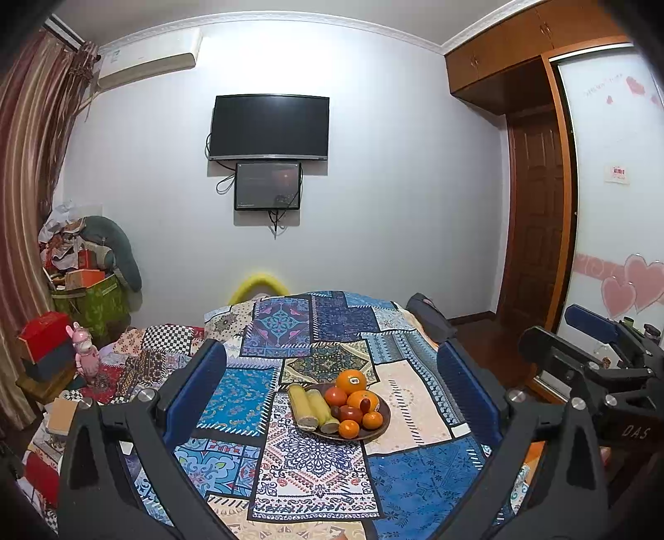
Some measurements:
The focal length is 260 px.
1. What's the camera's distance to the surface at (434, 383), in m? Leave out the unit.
0.49
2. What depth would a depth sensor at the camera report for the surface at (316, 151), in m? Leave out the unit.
1.44
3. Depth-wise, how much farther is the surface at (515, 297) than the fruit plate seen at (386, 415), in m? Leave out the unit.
1.44
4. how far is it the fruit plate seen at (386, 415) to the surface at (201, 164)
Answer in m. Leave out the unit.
1.60
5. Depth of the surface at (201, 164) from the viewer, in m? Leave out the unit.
1.35
